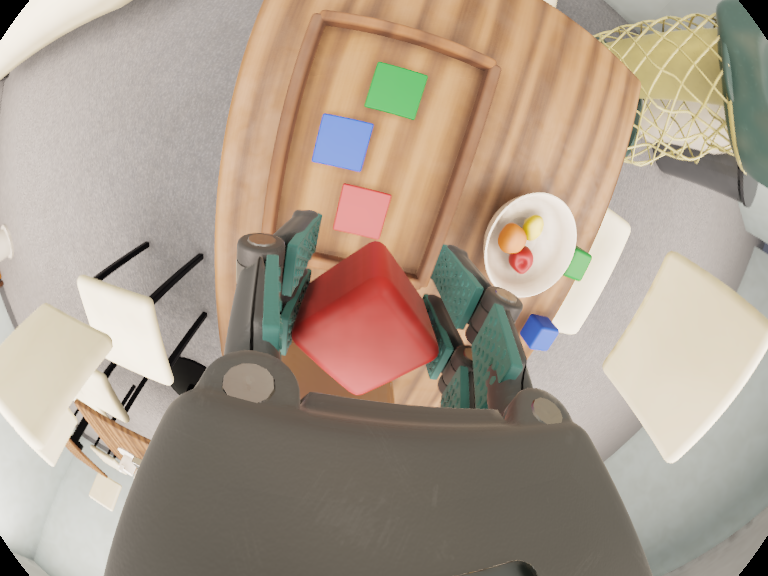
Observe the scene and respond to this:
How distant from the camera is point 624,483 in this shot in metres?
2.83

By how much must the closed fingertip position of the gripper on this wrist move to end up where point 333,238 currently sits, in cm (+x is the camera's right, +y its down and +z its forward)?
(-5.9, -6.3, 21.3)

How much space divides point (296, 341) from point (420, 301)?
62mm

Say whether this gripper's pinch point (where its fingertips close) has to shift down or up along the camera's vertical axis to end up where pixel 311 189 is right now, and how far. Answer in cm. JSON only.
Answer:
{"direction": "up", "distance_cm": 11.8}

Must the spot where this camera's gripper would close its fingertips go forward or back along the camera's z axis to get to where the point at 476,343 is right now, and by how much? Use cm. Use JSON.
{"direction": "back", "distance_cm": 3.5}

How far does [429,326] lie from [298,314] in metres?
0.06

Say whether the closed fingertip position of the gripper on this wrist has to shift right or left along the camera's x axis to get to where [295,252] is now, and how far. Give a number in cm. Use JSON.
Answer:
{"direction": "left", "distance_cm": 2.4}

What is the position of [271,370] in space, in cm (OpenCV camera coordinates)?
(-1.8, 1.3, 4.0)

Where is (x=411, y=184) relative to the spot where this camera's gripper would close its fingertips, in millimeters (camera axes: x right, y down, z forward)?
(39, -124, 185)

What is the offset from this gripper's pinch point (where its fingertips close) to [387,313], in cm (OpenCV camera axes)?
(0.7, 0.9, -3.1)

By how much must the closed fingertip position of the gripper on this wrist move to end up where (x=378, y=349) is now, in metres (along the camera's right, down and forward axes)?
(0.003, 0.024, -0.023)

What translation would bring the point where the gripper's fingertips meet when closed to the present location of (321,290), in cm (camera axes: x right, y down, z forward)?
(-2.2, 0.1, -1.2)

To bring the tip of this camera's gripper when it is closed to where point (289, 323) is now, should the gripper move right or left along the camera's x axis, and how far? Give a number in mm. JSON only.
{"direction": "left", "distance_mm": 31}

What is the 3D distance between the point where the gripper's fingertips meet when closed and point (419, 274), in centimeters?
23.6

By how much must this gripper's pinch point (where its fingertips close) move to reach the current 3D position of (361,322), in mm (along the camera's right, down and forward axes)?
(-3, 13, -30)

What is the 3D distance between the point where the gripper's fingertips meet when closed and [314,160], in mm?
229

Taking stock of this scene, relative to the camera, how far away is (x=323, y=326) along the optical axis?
0.10m

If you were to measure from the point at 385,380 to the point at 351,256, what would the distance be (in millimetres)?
59

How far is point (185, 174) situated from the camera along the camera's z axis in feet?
2.98

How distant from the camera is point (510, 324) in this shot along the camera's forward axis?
79mm
